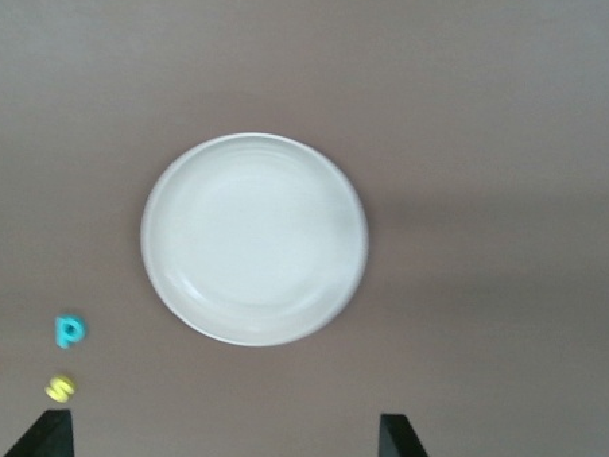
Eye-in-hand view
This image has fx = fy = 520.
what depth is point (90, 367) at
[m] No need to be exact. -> 0.52 m
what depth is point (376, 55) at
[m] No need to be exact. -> 0.46 m
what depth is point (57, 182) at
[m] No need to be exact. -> 0.47 m
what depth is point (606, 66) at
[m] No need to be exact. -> 0.47 m
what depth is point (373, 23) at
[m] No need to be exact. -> 0.45 m
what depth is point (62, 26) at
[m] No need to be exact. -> 0.43 m
